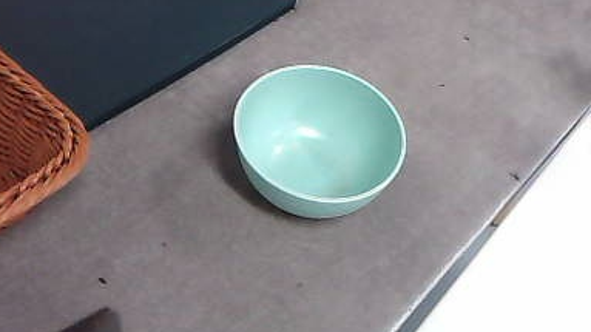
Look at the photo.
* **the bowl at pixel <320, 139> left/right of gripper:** left
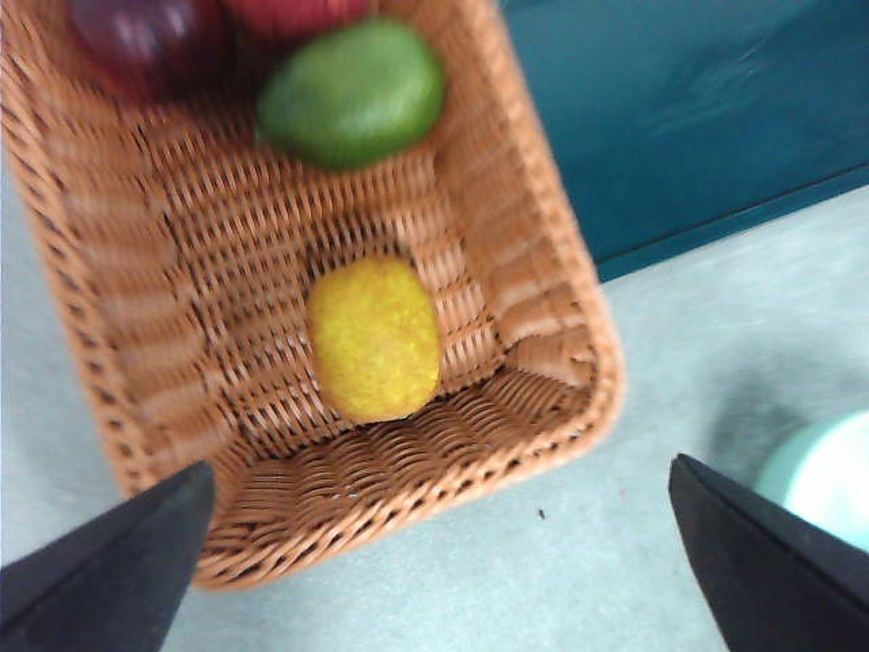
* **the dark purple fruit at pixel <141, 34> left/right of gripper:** left
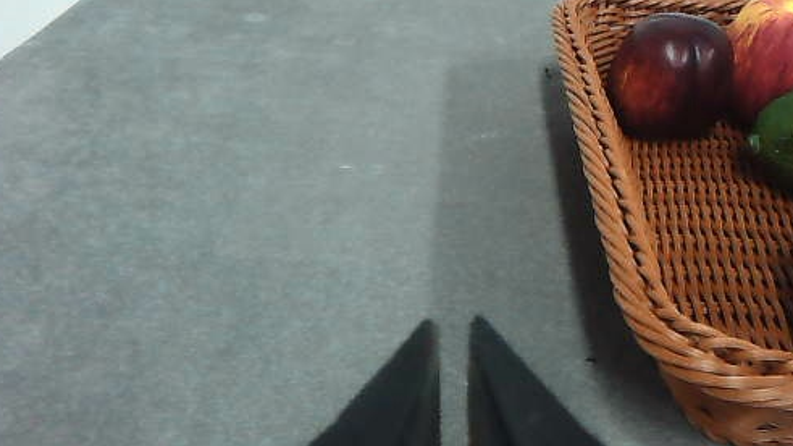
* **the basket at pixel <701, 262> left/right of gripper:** right
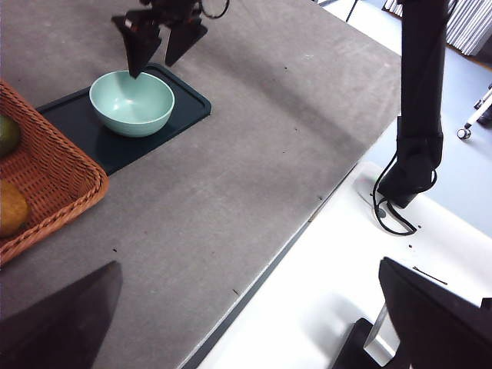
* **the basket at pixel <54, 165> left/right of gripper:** left
